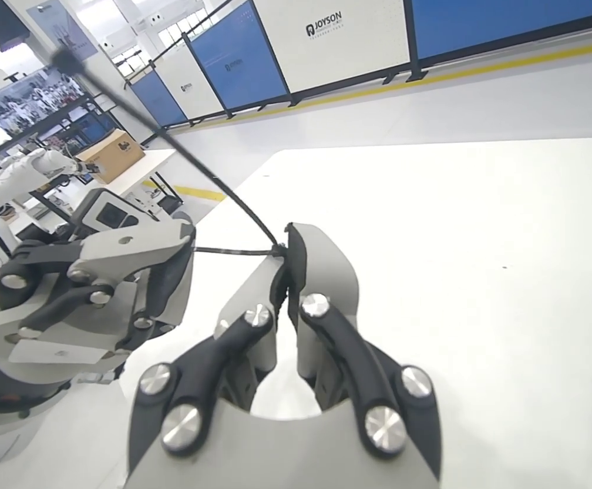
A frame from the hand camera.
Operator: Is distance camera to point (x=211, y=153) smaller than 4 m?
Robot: yes
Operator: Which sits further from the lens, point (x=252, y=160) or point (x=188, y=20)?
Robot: point (x=188, y=20)
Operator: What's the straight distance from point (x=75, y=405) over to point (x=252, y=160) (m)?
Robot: ~1.99 m
